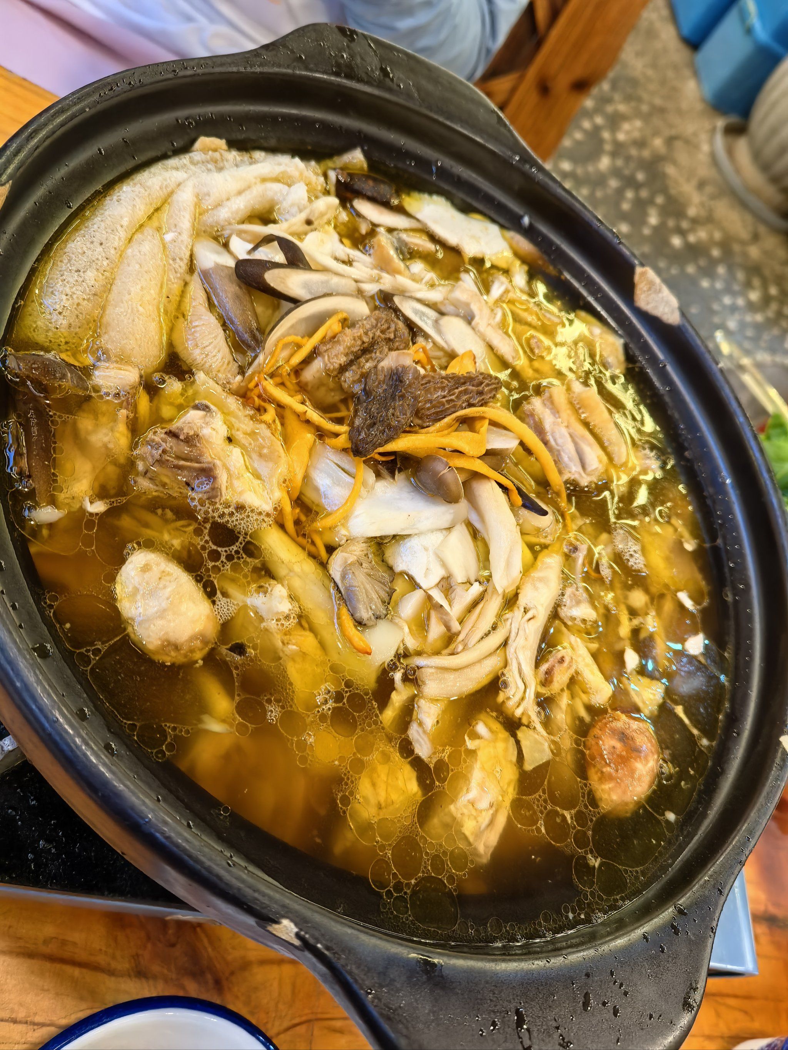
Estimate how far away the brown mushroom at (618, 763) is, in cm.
29.0
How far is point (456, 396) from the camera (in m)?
0.274
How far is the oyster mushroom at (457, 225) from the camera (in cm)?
36.5
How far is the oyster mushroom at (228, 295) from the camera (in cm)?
25.4
